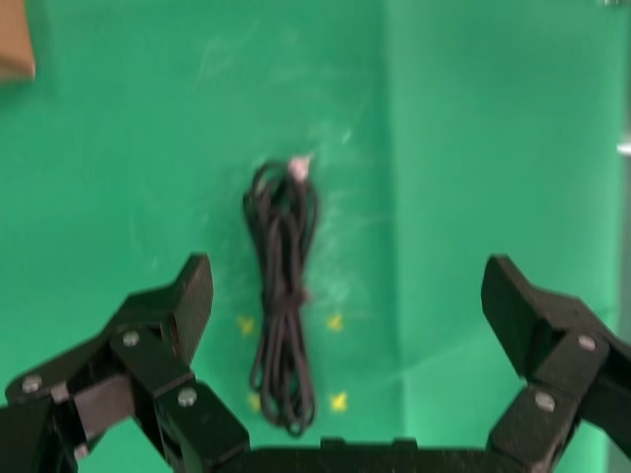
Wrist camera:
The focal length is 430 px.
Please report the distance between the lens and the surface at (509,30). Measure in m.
0.265 metres
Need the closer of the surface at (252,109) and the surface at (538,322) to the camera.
the surface at (538,322)
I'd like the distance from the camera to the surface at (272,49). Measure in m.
0.276 metres
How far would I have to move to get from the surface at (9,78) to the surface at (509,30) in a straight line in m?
0.323 metres
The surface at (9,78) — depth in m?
0.284 metres
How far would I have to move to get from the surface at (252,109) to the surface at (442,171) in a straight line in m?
0.130 metres
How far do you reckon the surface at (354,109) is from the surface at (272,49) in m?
0.065 metres
